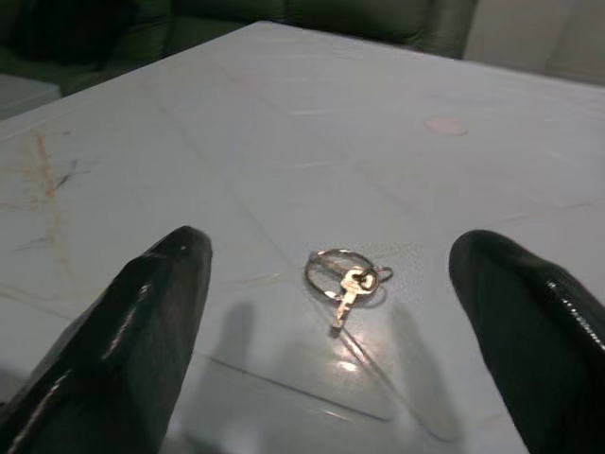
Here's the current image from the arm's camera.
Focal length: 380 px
Which is closer: the point at column 266, row 27, the keys seen at column 347, row 279?
The keys seen at column 347, row 279
From the camera, how far is the point at column 328, row 243?
Roughly 0.245 m
Let me know the depth of the point at column 285, row 80.
Roughly 0.506 m
The point at column 238, row 220 vs the point at column 435, row 143: is the first one nearer the camera? Yes or no?
Yes
The point at column 285, row 80 to the keys seen at column 347, row 279, how far?
Roughly 0.365 m
Measure the straight-line distance from the point at column 143, row 148 to the point at column 435, row 143.
Roughly 0.280 m
closest to cam between the point at column 143, row 148 and the point at column 469, row 125?
The point at column 143, row 148
What's the as-the-crow-flies distance from the point at column 328, row 243 to the point at column 238, row 220?
Roughly 0.061 m
